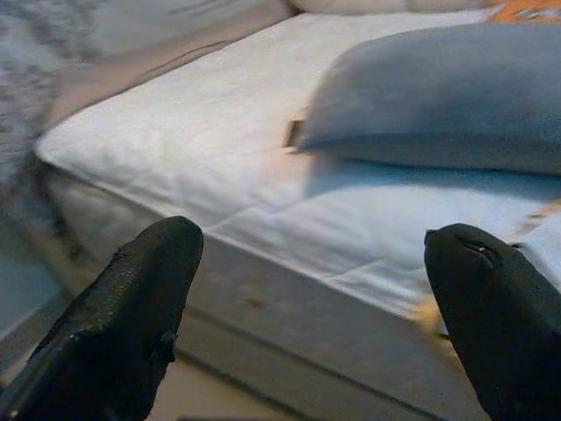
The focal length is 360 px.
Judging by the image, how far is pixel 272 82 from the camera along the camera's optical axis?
797 millimetres

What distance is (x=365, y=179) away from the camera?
1.545 feet

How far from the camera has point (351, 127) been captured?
409mm

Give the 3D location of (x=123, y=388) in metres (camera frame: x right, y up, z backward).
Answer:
(-0.029, -0.031, -0.063)

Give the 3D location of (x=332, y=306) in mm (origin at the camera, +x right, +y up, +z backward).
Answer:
(63, -127, -478)

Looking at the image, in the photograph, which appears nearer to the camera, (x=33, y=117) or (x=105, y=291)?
(x=105, y=291)

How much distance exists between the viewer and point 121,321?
6.1cm

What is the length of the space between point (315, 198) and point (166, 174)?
0.253m

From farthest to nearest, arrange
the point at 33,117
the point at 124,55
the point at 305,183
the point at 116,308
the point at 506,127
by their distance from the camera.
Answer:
the point at 124,55 > the point at 33,117 > the point at 305,183 > the point at 506,127 > the point at 116,308

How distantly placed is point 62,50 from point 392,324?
849mm

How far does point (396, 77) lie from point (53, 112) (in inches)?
27.92

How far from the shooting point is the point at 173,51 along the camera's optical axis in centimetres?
98.0

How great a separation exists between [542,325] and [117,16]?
1042mm

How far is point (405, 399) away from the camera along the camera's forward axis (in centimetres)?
54.1

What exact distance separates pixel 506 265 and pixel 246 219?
17.11 inches

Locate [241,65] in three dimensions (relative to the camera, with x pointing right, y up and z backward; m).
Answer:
(-0.114, 0.376, -0.925)

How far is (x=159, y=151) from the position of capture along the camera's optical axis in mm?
601

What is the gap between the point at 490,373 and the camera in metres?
0.072

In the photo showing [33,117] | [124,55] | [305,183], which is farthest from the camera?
[124,55]

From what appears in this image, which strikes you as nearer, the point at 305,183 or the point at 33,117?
the point at 305,183

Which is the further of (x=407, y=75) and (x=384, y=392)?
(x=384, y=392)

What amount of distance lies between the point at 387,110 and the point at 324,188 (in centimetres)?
12.9

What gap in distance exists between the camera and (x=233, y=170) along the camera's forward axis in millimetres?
533
